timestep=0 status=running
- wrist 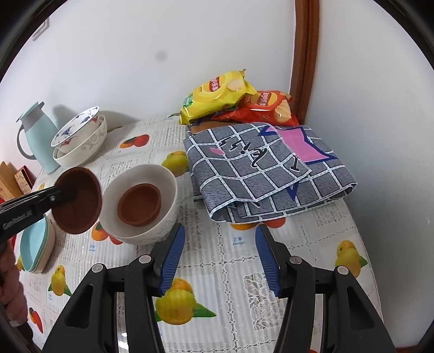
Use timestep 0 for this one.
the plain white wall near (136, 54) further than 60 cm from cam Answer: No
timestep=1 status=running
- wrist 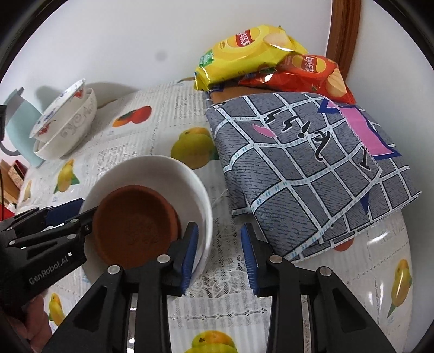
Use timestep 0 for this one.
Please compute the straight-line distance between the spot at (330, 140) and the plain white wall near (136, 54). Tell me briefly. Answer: Around 58.5 cm, point to point.
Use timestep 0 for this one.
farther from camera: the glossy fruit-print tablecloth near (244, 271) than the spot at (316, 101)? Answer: No
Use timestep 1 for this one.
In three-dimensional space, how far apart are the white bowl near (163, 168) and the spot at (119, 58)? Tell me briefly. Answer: About 34.2 cm.
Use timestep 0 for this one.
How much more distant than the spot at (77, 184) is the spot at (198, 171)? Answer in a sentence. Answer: Depth difference is 8.7 cm.
